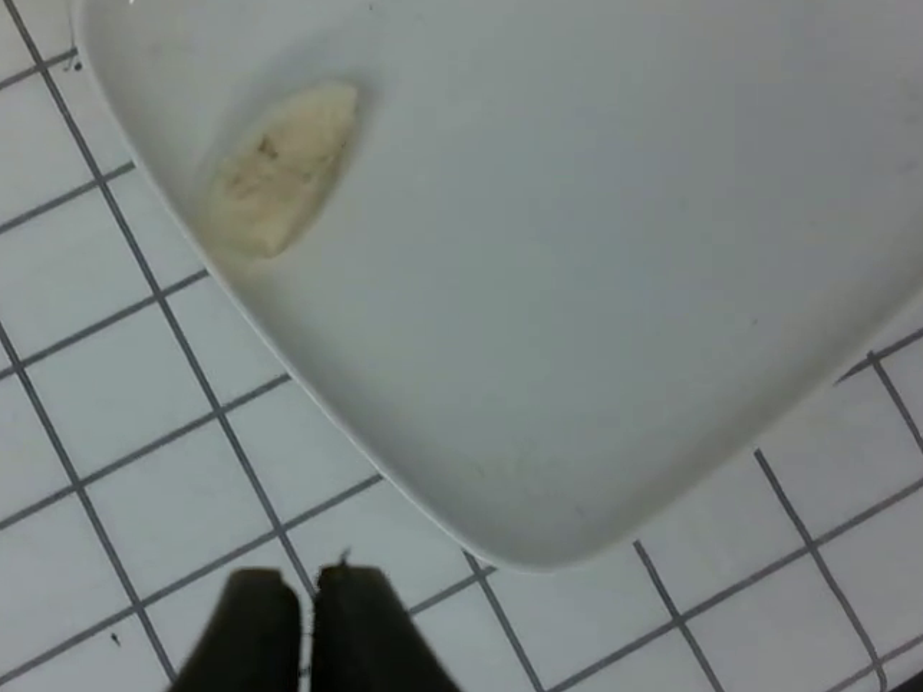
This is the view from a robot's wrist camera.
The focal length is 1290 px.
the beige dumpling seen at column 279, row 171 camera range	0.375 m.
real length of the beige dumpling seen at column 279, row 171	0.057 m.
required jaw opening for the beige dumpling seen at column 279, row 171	0.028 m.
